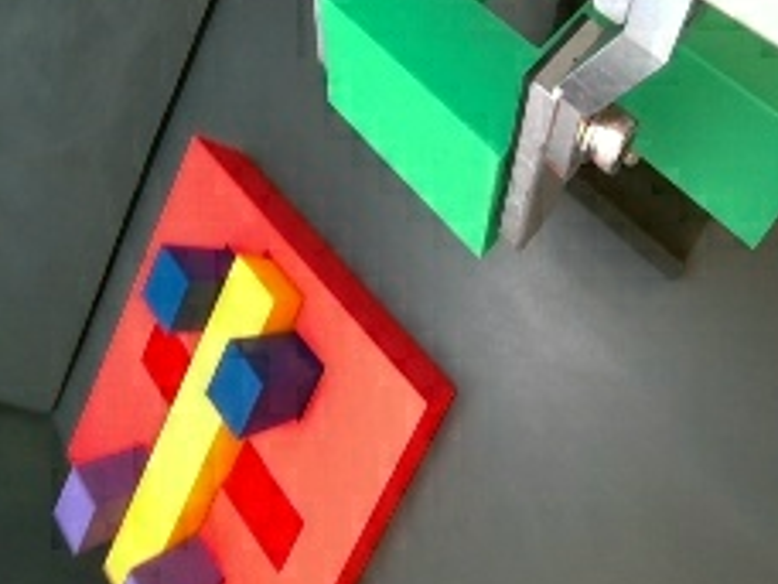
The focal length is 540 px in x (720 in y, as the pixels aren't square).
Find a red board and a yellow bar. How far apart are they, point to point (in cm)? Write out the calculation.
Red board: pixel (377, 408), depth ≈ 31.8 cm
Yellow bar: pixel (196, 455), depth ≈ 34.1 cm
Gap across the image ≈ 12.0 cm
Depth gap = 34.1 − 31.8 = 2.3 cm
Straight-line distance = √(gap across the image² + depth gap²) = √(12.0² + 2.3²) = 12.2 cm
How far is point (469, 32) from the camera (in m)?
0.145
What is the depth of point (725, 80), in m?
0.141
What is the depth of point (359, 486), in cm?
31.9
